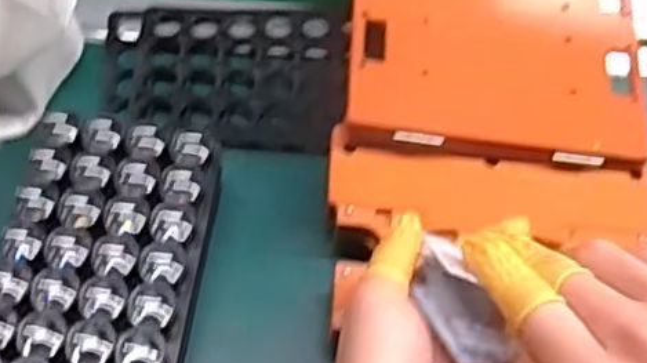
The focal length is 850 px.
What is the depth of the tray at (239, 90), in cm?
52.5
